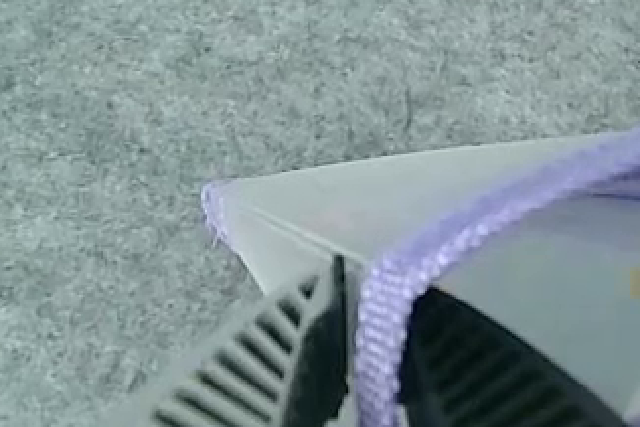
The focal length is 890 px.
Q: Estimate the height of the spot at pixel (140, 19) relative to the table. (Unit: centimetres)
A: 0.0 centimetres
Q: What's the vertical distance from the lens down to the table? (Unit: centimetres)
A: 29.6 centimetres
